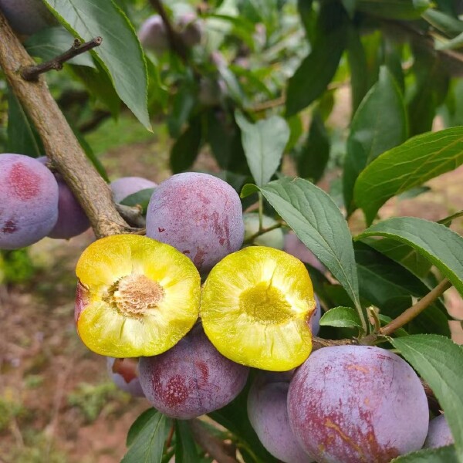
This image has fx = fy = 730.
Query: the tree branch seen at [59, 59] how wide
Answer in cm.
Result: 0.5 cm
Query: how long is the tree branch seen at [59, 59] actually, not in the image
Answer in cm.
Result: 3.8 cm
Query: Can I get the width of the plum seen at [357, 406]? Answer in cm.
Result: 5.1 cm
Query: With the gripper opened to 2.1 cm, will the cut plum half seen at [134, 296] fit between the fingers? Yes or no?
Result: No
Query: Which lies at a shorter distance from the camera: the tree branch seen at [59, 59] or the green leaf seen at [373, 130]?
Result: The tree branch
Query: need width of the green leaf seen at [373, 130]
Answer in cm.
Result: 2.9 cm
Query: Can you tell how far the plum seen at [357, 406] is from the camera? Answer in cm.
Result: 25.8 cm
